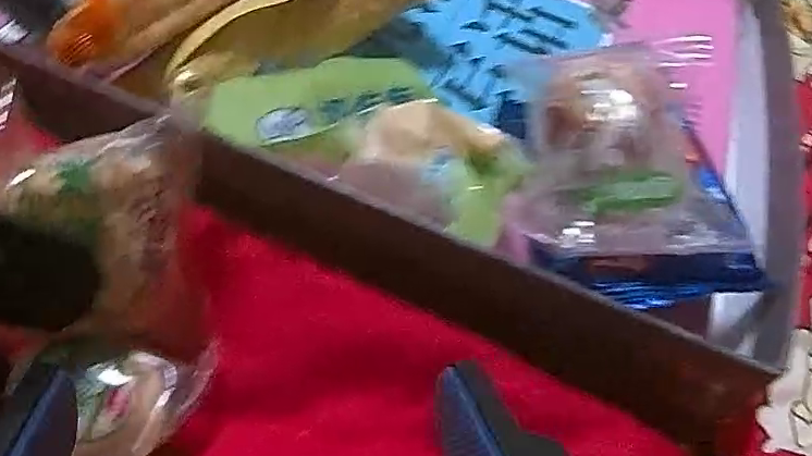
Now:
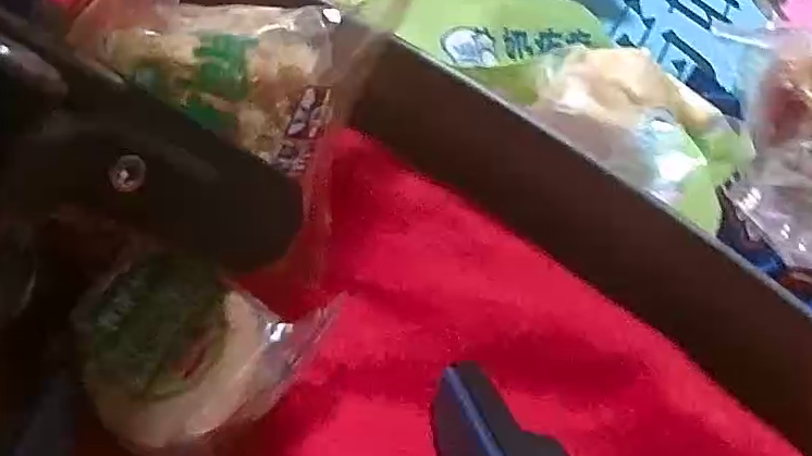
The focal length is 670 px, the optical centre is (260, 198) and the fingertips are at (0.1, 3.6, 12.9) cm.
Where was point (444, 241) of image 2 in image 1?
[282, 285]
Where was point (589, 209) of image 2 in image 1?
[388, 243]
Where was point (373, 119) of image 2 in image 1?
[219, 198]
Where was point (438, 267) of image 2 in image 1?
[281, 307]
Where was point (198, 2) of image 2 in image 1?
[56, 131]
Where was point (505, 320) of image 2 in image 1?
[342, 342]
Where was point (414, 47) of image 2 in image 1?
[221, 137]
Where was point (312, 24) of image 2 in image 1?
[144, 134]
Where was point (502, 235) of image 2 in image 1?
[327, 274]
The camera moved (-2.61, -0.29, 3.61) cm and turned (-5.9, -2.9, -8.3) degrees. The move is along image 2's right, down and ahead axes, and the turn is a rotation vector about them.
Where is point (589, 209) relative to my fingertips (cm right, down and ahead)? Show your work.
Same point in image 1: (388, 243)
Lens distortion: too large to triangulate
Depth by eye ≈ 11.5 cm
Right of the camera ≈ 6.2 cm
Down from the camera ≈ 0.2 cm
From the fingertips = (right, down, depth) - fingertips = (6.2, 0.2, 11.5) - (0.1, 3.6, 12.9) = (6.1, -3.4, -1.4) cm
Between the fingers? no
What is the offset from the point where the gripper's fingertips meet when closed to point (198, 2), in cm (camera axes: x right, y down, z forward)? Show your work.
Same point in image 1: (56, 131)
Lens distortion: too large to triangulate
Depth by eye ≈ 15.4 cm
Right of the camera ≈ -1.5 cm
Down from the camera ≈ -4.7 cm
From the fingertips = (right, down, depth) - fingertips = (-1.5, -4.7, 15.4) - (0.1, 3.6, 12.9) = (-1.6, -8.3, 2.5) cm
Between the fingers? no
